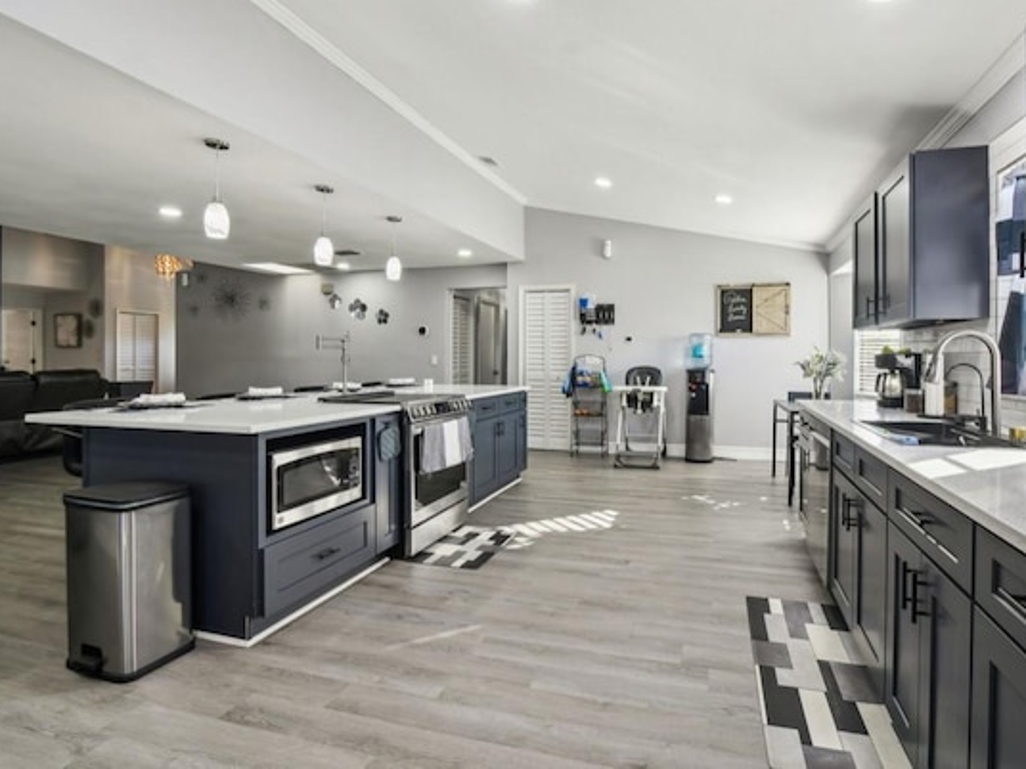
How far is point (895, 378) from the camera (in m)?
3.297
